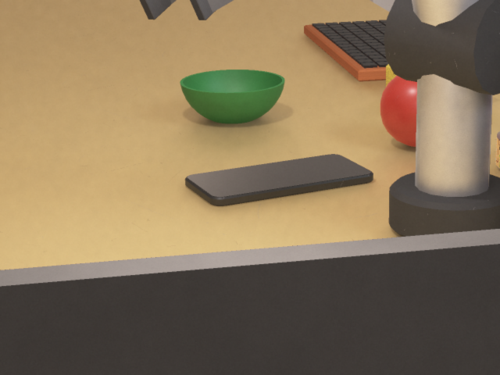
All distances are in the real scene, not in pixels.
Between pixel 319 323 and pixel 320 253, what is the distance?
33mm

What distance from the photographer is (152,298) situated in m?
0.58

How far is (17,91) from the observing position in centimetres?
149.9

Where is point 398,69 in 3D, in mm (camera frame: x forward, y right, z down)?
(982, 114, -90)

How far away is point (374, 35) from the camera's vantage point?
5.539ft

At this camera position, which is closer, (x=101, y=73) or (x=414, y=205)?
(x=414, y=205)

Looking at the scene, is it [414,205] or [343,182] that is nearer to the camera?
[414,205]

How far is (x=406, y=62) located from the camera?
968 millimetres

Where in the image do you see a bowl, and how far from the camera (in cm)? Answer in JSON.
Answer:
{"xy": [233, 102], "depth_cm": 130.2}

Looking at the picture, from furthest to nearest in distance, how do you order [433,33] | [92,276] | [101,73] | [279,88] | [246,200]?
1. [101,73]
2. [279,88]
3. [246,200]
4. [433,33]
5. [92,276]

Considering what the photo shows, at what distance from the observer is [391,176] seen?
115.1cm

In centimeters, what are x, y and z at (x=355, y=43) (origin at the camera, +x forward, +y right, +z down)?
(164.3, 13.4, -18.4)

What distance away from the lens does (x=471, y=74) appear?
0.93 meters

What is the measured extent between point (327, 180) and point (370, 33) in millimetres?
625

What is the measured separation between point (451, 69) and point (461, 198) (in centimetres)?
10.2

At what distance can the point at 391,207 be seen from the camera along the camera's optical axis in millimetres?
1005

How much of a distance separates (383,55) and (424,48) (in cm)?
62.3

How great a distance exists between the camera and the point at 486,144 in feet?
3.22
